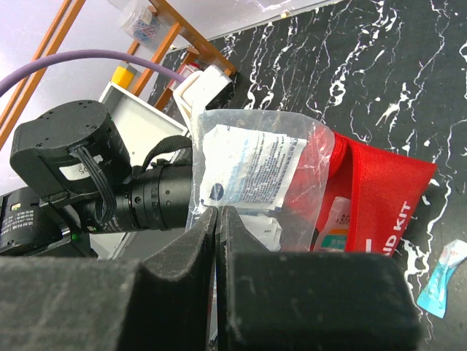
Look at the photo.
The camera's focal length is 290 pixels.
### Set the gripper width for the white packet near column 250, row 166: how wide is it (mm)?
about 47 mm

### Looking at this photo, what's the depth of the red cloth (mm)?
about 235 mm

